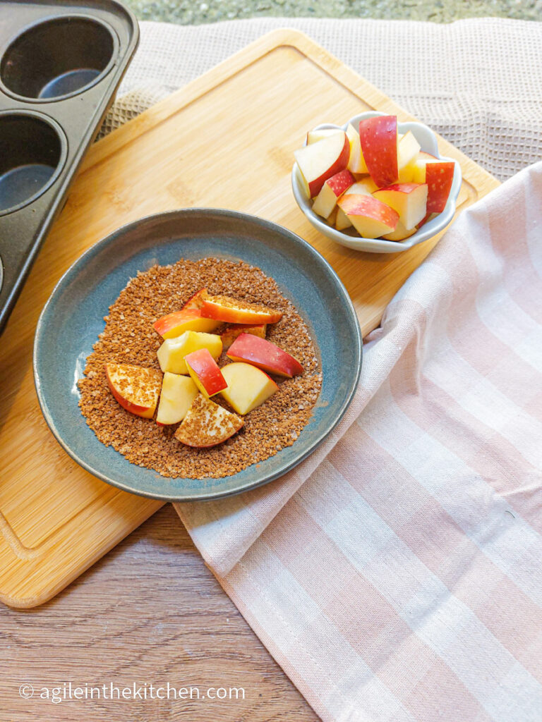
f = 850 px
the bowl of apple pieces at <375, 183> distance to camera: 21.9 inches.
sensor-to-white scalloped bowl at <383, 243> distance: 21.8 inches.
camera depth of the blue ceramic plate: 23.3 inches.
depth of the surface at <36, 601>: 20.4 inches.
